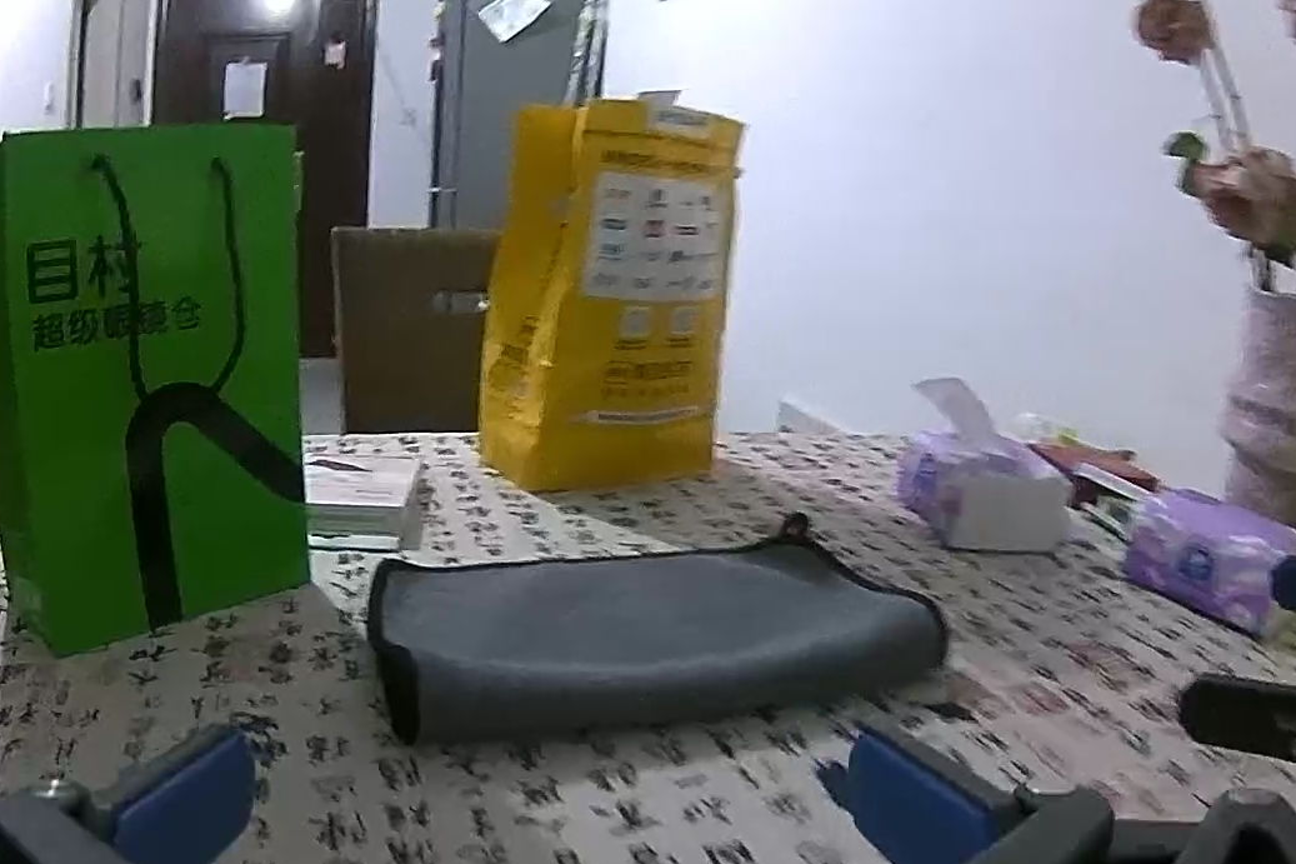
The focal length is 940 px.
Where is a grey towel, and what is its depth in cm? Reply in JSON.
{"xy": [756, 649], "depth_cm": 45.2}
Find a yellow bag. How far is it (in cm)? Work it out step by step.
Location: (604, 333)
Edges: (589, 486), (626, 100)
Apparent size = √((626 - 589)² + (486 - 100)²) = 388 px
Real size ≈ 30.5 cm
Distance from the camera = focal length × real size / apparent size = 940 × 30.5 / 388 = 73.9 cm
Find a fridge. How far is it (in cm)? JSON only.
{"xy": [493, 79], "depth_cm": 304.7}
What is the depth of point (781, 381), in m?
1.907
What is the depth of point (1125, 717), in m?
0.436
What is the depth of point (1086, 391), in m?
1.052
